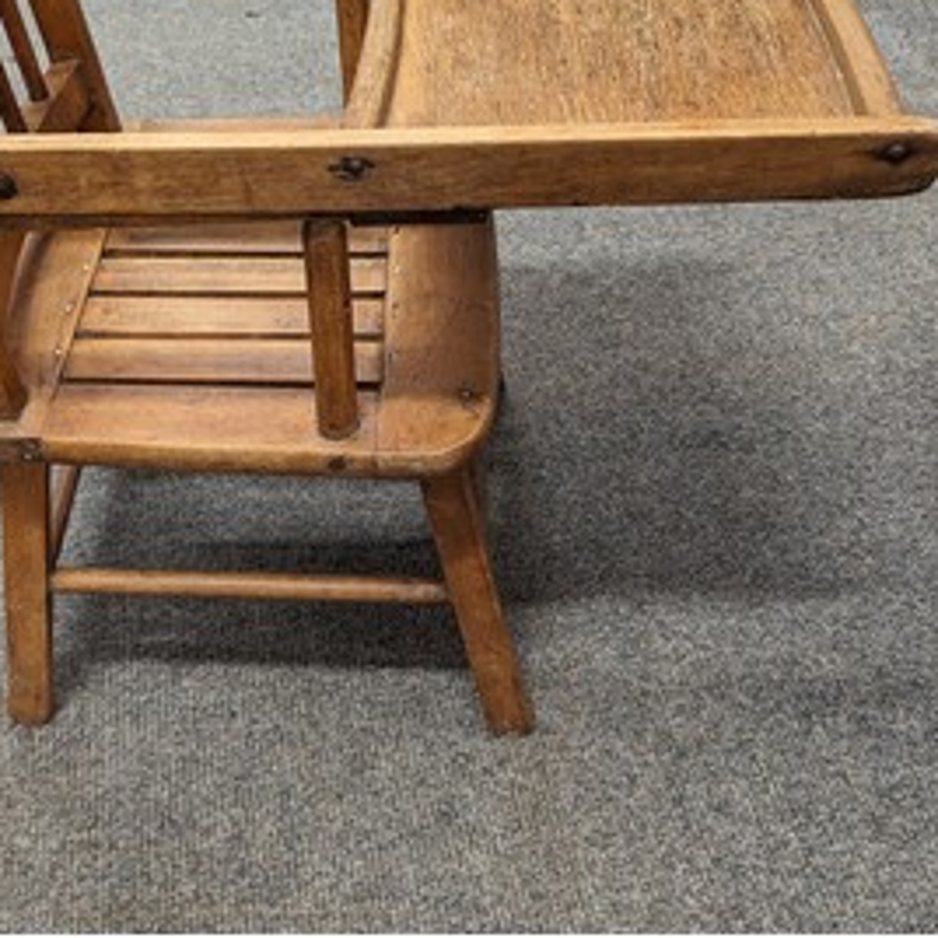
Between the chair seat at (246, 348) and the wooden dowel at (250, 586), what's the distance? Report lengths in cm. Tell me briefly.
Estimated: 15.6 centimetres.

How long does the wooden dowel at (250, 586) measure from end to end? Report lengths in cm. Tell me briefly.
23.3 centimetres or so.

